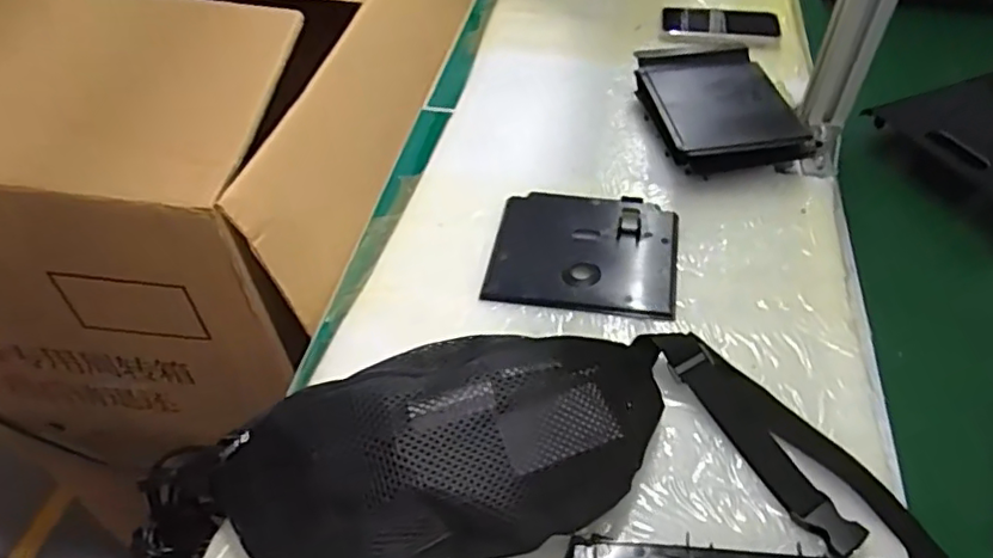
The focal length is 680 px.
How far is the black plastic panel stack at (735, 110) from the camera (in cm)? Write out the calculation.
Edge pixels: (635, 54), (813, 150)
Actual size ≈ 20.8 cm
Size in the image = √((813 − 635)² + (150 − 54)²) = 202 px
Depth = focal length × actual size / size in the image = 680 × 20.8 / 202 = 70.0 cm
